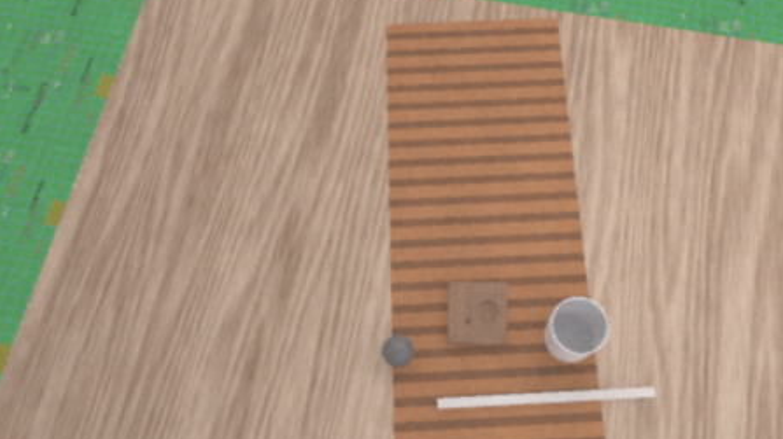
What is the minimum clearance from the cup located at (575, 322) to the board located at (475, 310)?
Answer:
~4.3 cm.
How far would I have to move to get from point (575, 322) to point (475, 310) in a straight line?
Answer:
~11.6 cm.
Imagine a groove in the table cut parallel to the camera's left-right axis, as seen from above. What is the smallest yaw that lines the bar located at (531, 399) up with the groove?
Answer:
~1 degree.
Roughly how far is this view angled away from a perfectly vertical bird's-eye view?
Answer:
~20 degrees.
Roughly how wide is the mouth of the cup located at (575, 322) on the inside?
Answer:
~5.8 cm.
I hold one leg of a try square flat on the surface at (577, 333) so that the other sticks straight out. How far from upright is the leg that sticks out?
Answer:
~0 degrees.
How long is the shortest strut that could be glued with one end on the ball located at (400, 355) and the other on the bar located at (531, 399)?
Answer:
~5.0 cm.
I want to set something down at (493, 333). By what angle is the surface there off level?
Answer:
~0 degrees.
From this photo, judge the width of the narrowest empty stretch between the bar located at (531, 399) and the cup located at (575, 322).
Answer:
~3.3 cm.
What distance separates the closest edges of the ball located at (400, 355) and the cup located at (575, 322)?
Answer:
~14.7 cm.
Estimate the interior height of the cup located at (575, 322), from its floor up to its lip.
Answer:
~6.7 cm.
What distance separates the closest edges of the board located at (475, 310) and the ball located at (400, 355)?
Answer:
~3.8 cm.
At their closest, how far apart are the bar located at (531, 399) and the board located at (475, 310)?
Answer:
~5.5 cm.
